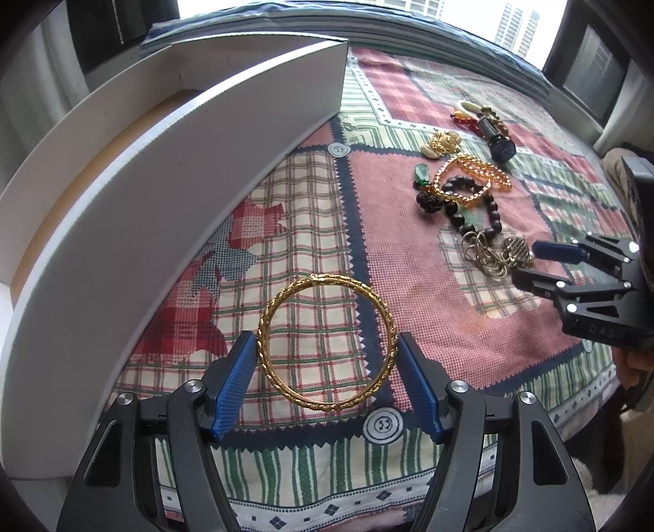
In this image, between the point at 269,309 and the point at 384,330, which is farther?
the point at 384,330

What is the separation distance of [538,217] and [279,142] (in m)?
0.299

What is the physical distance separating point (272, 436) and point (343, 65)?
336 millimetres

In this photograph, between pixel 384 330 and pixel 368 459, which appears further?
pixel 384 330

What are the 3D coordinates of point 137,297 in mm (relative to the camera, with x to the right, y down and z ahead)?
(-121, 17, 130)

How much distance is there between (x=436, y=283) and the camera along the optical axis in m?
0.174

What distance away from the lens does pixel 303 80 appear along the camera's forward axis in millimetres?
171

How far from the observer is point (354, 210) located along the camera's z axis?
0.197 metres

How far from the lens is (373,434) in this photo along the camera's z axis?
121 mm

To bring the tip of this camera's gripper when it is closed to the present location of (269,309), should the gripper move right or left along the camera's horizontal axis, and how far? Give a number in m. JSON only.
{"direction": "left", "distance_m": 0.029}

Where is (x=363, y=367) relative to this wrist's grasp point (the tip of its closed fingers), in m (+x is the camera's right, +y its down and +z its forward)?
(0.023, 0.021, 0.009)

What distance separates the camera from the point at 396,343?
4.63 inches

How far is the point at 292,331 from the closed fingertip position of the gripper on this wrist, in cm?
2.7

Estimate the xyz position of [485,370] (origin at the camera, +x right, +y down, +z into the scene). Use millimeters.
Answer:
(109, 67, 137)

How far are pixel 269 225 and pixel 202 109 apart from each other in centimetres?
10.1

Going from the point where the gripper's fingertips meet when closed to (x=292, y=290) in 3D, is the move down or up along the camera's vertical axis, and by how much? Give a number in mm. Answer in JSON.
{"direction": "up", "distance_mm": 25}

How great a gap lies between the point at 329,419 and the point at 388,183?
19.4 cm

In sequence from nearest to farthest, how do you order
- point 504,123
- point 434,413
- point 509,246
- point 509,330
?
point 434,413 < point 509,330 < point 509,246 < point 504,123

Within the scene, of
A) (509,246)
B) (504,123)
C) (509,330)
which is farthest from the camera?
(504,123)

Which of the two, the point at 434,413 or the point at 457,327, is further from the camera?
the point at 457,327

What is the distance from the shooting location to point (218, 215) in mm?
180

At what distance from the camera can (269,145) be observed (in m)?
0.190

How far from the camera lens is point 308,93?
191 millimetres

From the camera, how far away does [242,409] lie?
0.406 feet

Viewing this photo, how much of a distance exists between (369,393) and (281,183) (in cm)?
17.5

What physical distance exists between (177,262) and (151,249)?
0.031 m

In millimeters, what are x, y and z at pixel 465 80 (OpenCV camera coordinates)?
(325, -442, 389)
